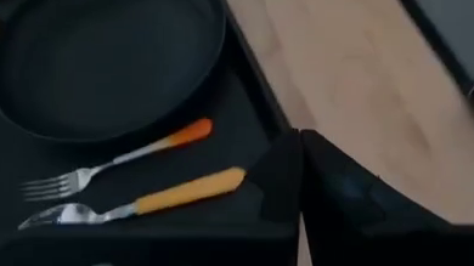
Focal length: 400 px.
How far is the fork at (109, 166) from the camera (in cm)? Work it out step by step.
Actual size ≈ 18.0 cm
Endpoints: (25, 197), (210, 130)
Apparent size = √((210 − 25)² + (197 − 130)²) = 197 px
Depth = focal length × actual size ÷ apparent size = 400 × 18.0 ÷ 197 = 36.5 cm
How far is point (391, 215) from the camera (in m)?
0.061
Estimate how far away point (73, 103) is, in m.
0.413
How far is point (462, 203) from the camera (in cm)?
33.6
